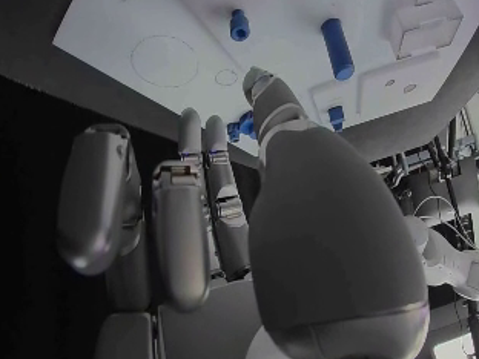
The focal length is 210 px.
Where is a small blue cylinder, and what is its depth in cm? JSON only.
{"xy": [336, 43], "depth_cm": 13.8}
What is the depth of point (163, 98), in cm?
21.2
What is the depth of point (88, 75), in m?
0.15
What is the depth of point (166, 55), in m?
0.16
